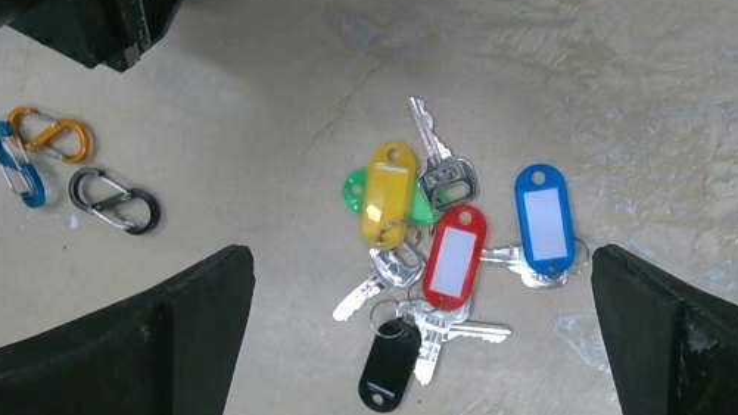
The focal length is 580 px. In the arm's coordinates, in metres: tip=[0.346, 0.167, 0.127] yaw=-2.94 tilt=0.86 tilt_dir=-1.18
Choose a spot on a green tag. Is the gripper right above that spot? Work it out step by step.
Green tag: at (423, 215)
Spot straight below the gripper: (476, 220)
Error right in the image ≈ -0.024 m
Error up in the image ≈ 0.002 m
Image right, in the arm's axes = (cos(yaw), sin(yaw)) = (cos(-2.94), sin(-2.94)) = (-0.980, -0.200)
Image up, in the arm's axes = (-sin(yaw), cos(yaw)) = (0.200, -0.980)
Move = error right × image right + error up × image up = -0.024 × (-0.980, -0.200) + 0.002 × (0.200, -0.980) = (0.024, 0.003) m
Target = tip + move = (0.346, 0.167) + (0.024, 0.003) = (0.370, 0.170) m
Distance to move = √(0.024² + 0.003²) = 0.024 m
Lined up (within 0.02 m)? 0.024 ≥ 0.02, so no
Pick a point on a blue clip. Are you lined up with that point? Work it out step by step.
Blue clip: at (0, 137)
Spot straight below the gripper: (476, 220)
Error right in the image ≈ -0.252 m
Error up in the image ≈ 0.040 m
Image right, in the arm's axes = (cos(yaw), sin(yaw)) = (cos(-2.94), sin(-2.94)) = (-0.980, -0.200)
Image up, in the arm's axes = (-sin(yaw), cos(yaw)) = (0.200, -0.980)
Move = error right × image right + error up × image up = -0.252 × (-0.980, -0.200) + 0.040 × (0.200, -0.980) = (0.255, 0.011) m
Target = tip + move = (0.346, 0.167) + (0.255, 0.011) = (0.601, 0.178) m
Distance to move = √(0.255² + 0.011²) = 0.255 m
Lined up (within 0.02 m)? 0.255 ≥ 0.02, so no
